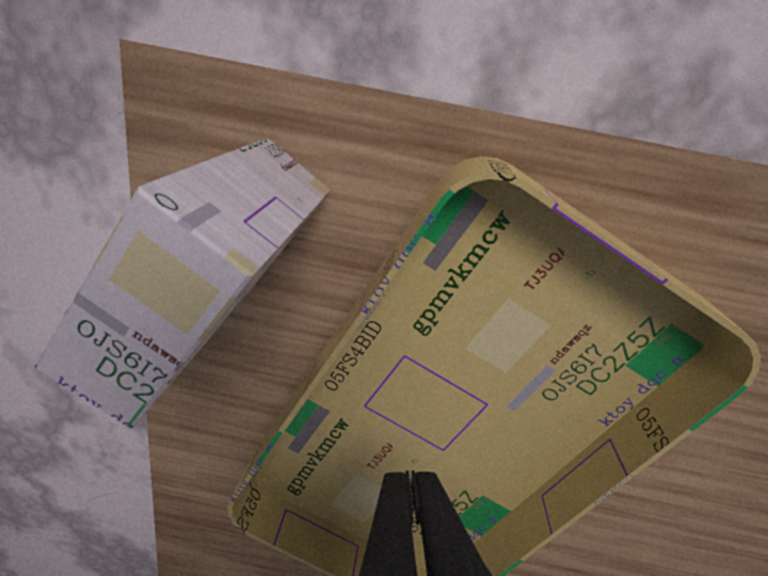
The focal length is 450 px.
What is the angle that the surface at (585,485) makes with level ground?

approximately 90 deg

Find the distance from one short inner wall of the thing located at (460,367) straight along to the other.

approximately 182 millimetres

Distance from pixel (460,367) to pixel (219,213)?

approximately 115 millimetres

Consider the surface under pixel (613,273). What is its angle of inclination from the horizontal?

approximately 0 deg

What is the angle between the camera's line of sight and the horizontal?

approximately 64 deg

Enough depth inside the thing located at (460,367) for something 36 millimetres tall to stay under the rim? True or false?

false

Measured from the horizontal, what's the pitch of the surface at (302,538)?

approximately 90 deg

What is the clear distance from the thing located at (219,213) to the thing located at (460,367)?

approximately 29 millimetres

